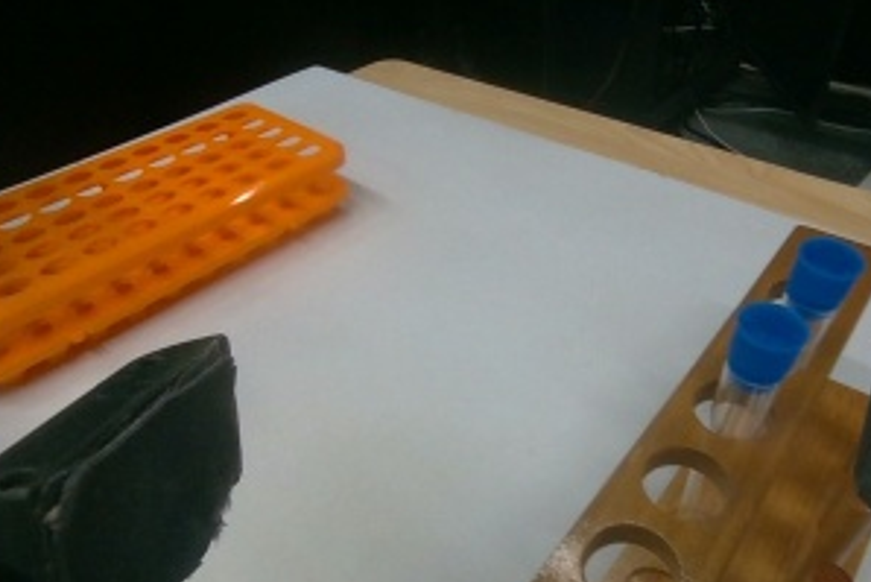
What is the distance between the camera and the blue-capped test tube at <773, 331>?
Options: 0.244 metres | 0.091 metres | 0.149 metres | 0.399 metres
0.149 metres
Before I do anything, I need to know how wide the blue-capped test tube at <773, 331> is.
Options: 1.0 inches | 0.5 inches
0.5 inches
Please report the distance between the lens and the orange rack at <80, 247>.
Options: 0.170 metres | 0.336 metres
0.336 metres
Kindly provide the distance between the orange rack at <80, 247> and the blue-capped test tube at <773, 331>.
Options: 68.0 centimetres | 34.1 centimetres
34.1 centimetres
